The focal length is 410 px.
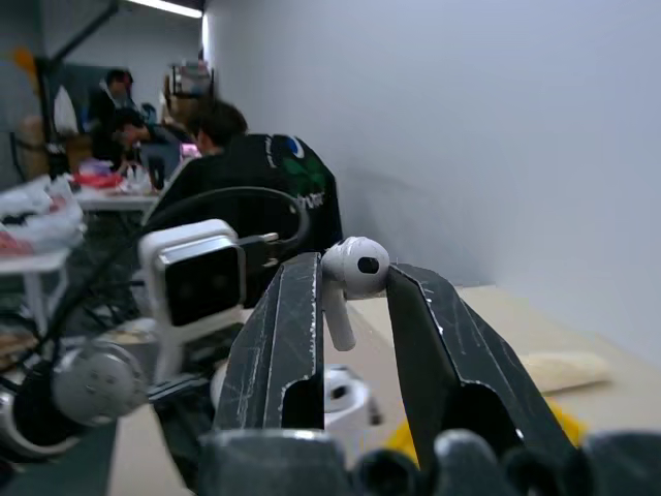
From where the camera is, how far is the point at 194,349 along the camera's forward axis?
0.215m

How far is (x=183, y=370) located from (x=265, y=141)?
1010 millimetres

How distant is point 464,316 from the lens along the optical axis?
0.071 m

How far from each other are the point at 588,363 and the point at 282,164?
0.843 meters

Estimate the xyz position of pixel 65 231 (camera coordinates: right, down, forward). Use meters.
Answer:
(-0.874, -0.043, 1.355)

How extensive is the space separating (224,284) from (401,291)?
0.149 meters

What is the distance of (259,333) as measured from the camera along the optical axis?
0.218ft

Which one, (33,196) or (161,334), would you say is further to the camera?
(33,196)

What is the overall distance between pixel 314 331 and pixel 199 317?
0.553 ft

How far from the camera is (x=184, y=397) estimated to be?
0.190 m

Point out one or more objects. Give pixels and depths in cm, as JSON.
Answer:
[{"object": "single earbud", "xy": [353, 275], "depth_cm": 9.7}]

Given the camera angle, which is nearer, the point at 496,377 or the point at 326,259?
the point at 496,377

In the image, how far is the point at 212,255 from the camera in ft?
0.683

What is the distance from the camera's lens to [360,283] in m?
0.097

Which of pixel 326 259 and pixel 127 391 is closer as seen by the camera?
pixel 326 259

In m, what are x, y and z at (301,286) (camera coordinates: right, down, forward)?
(-0.005, 0.008, 0.078)

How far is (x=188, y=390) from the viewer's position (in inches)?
7.53

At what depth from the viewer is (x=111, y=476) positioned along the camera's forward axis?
38.4cm
